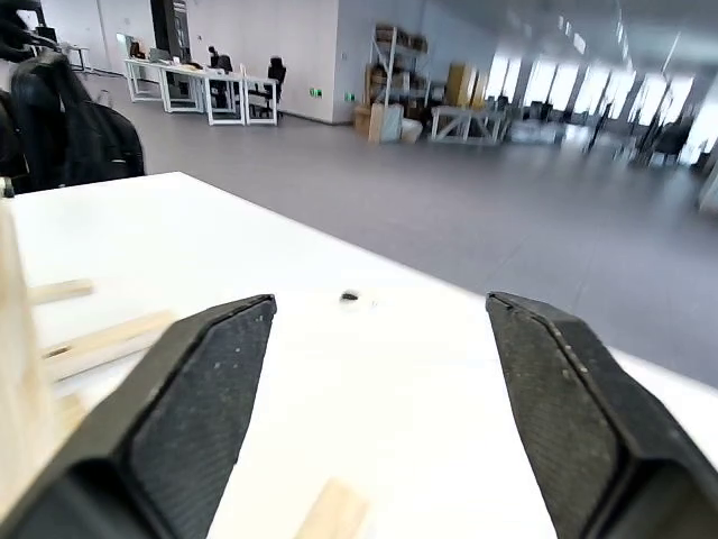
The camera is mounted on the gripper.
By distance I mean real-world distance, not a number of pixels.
How far do you reckon the spot at (x=571, y=412) is from the spot at (x=206, y=514)?
2.8 inches
I'd like the distance from the camera to the spot at (x=355, y=499).
10.4 inches
The spot at (x=236, y=413) and the spot at (x=399, y=316): distance?
16.0 inches
Work out whether the spot at (x=172, y=345) or the spot at (x=82, y=97) is the more distant one.
the spot at (x=82, y=97)
How far into the scene is the spot at (x=571, y=412), counting from the camera?
2.4 inches
How far does the camera sit from the spot at (x=399, y=316)?
18.9 inches
What distance separates the spot at (x=206, y=514) from the camera?
2.6 inches
What depth would a depth sensor at the camera report for the spot at (x=236, y=413)?
3.1 inches
